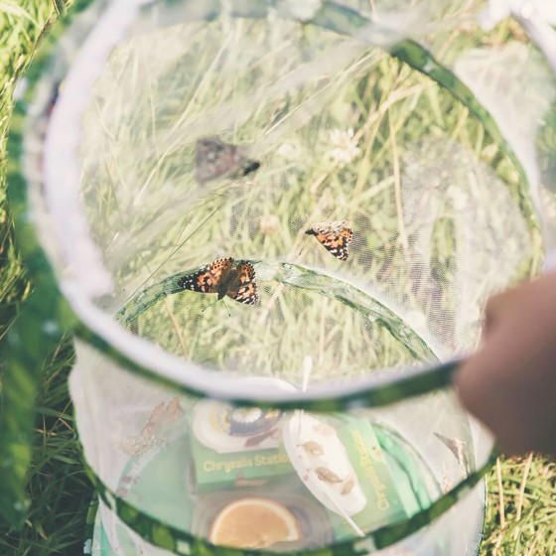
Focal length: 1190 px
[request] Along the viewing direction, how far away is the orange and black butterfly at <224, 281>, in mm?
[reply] 893 millimeters
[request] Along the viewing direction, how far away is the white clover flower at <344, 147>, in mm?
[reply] 922 millimeters
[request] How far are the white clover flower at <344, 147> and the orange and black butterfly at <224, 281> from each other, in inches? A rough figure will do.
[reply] 6 inches
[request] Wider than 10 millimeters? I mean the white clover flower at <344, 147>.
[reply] yes
